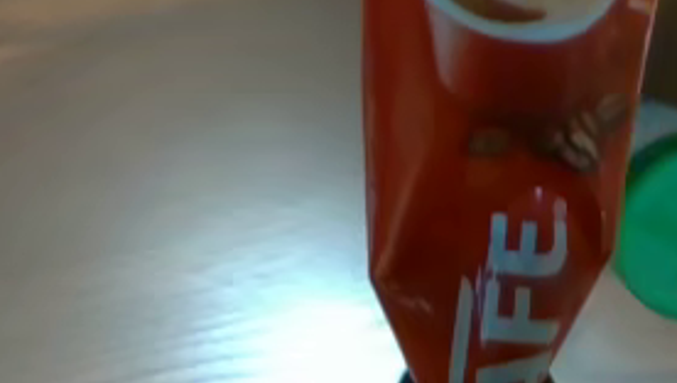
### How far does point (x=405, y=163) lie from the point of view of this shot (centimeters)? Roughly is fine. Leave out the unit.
7

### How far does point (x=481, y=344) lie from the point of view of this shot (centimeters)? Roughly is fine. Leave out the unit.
7

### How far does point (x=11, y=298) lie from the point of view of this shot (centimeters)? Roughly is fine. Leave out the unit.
38

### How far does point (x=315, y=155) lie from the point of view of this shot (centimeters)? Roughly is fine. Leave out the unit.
35

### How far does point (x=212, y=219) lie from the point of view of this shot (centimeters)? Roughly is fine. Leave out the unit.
36

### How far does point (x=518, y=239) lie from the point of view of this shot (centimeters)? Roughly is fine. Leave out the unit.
7

